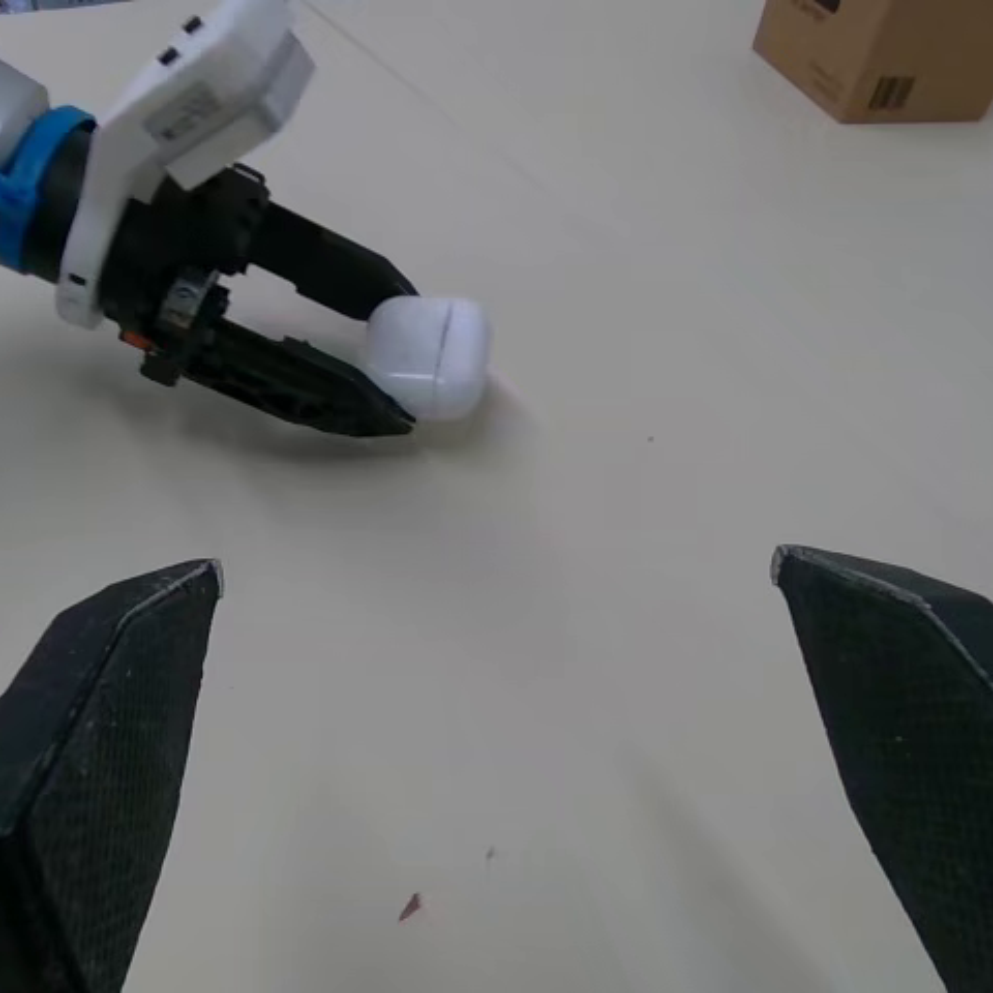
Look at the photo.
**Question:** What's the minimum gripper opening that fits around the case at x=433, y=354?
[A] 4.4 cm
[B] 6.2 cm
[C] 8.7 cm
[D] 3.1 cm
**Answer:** A

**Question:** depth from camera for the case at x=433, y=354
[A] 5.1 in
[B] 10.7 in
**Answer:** B

